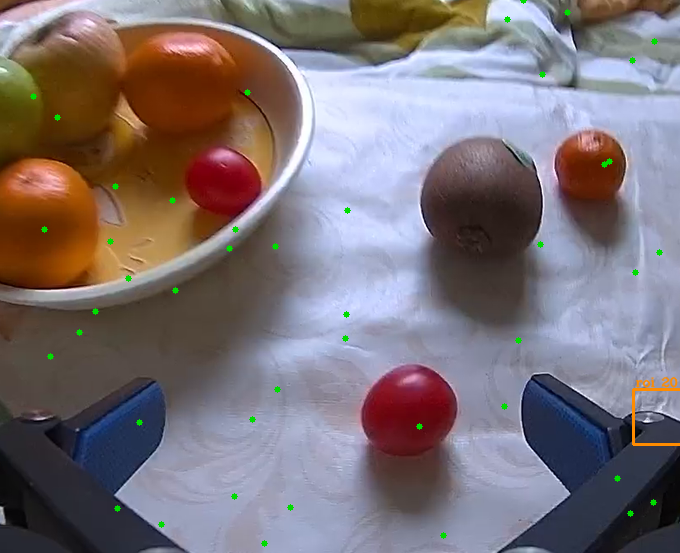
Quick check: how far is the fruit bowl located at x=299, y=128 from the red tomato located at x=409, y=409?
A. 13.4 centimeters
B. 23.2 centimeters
A.
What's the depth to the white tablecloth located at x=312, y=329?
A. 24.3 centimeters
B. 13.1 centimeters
A.
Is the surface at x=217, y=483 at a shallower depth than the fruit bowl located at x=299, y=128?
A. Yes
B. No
A.
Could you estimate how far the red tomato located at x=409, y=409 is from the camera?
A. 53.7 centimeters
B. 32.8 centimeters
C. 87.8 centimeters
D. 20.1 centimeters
D.
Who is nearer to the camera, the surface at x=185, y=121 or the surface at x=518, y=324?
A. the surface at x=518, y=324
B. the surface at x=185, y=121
A.
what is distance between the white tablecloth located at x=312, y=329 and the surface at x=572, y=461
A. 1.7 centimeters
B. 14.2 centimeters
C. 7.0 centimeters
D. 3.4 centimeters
B.
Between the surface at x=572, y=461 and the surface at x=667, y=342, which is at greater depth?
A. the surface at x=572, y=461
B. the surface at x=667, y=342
B.
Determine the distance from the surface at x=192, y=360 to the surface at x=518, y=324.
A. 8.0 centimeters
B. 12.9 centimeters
B.
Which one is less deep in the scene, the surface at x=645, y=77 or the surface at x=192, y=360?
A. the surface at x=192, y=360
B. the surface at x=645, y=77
A.
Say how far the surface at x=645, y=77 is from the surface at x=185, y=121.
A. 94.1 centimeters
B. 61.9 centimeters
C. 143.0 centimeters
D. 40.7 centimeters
B.
